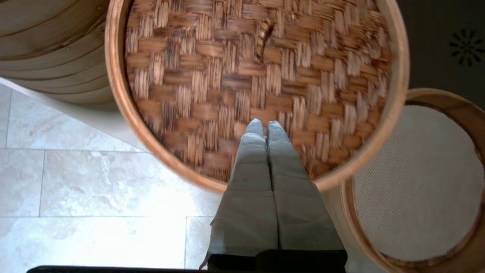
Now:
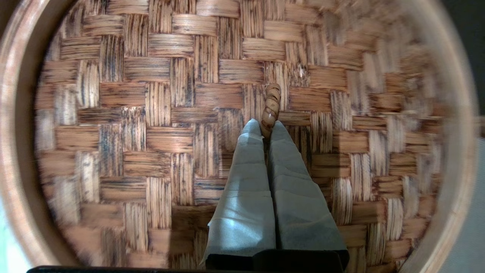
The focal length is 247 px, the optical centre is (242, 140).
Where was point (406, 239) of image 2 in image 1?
[358, 136]
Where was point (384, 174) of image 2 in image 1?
[344, 88]
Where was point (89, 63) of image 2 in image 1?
[163, 1]
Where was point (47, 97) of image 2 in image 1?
[135, 20]
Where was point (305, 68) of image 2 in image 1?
[296, 14]
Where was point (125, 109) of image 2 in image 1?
[184, 28]
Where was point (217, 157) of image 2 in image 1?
[238, 61]
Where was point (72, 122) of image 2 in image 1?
[150, 36]
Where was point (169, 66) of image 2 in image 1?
[212, 5]
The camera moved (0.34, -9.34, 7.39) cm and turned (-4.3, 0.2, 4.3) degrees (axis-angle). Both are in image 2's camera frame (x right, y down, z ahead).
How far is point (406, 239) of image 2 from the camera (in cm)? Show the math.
Same point in image 1: (358, 136)
Lens distortion: small
Corrected for the turn = (358, 136) rotated by (4.3, -0.2, -4.3) degrees = (356, 109)
Shift in y = 109 - 239 = -130 px
Pixels from centre = 109 - 140 = -31 px
Depth = (focal length * move down - pixels from centre * move ahead) / shift = (247 * (-9.34) - (-31) * 7.39) / (-130) = (-2306.98 - (-229.09)) / (-130) = -2077.89 / (-130) = 16.0 cm
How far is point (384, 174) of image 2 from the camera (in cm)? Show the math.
Same point in image 1: (344, 88)
Lens distortion: small
Corrected for the turn = (344, 88) rotated by (4.3, -0.2, -4.3) degrees = (340, 61)
Shift in y = 61 - 174 = -113 px
Pixels from centre = 61 - 140 = -79 px
Depth = (focal length * move down - pixels from centre * move ahead) / shift = (247 * (-9.34) - (-79) * 7.39) / (-113) = (-2306.98 - (-583.81)) / (-113) = -1723.17 / (-113) = 15.2 cm
